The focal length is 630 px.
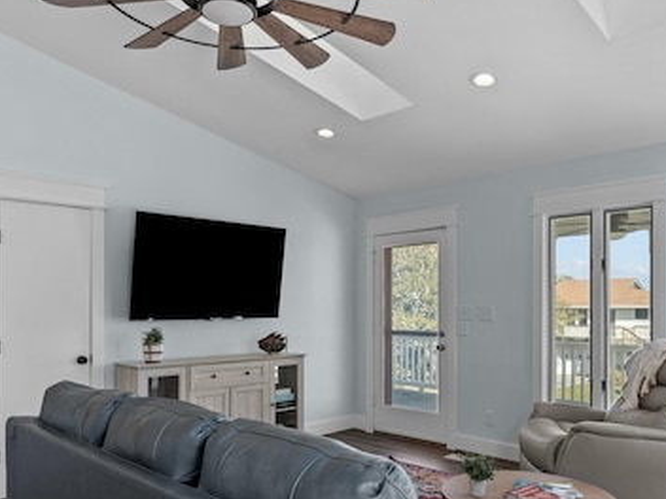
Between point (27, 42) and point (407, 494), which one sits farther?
point (27, 42)

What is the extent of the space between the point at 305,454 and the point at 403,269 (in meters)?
4.84

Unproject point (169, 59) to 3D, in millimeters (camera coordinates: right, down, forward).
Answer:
(-1092, -1255, 4309)

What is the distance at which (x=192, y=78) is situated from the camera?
178 inches

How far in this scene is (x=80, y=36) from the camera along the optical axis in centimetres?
418

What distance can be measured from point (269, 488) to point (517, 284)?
4.13m

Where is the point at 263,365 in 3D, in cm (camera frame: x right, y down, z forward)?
(-59, 99, 527)

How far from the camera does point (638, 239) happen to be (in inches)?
178

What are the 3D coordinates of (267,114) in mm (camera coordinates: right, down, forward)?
(-501, -1023, 4919)

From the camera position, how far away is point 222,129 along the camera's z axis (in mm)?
5318

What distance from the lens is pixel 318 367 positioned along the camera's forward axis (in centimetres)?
609

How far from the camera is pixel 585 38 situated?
344 cm

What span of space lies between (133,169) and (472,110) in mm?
2558

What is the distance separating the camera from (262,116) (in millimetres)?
4965

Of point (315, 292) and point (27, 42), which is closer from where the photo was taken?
point (27, 42)

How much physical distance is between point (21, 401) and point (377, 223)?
353 centimetres

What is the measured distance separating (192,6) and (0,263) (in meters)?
2.62

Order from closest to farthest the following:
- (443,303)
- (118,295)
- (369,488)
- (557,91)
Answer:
(369,488) → (557,91) → (118,295) → (443,303)

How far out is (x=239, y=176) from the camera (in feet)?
18.3

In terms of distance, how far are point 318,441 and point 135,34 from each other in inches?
134

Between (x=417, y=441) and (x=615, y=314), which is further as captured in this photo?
(x=417, y=441)

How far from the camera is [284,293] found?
19.1 ft

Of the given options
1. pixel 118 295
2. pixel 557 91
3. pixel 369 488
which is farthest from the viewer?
pixel 118 295
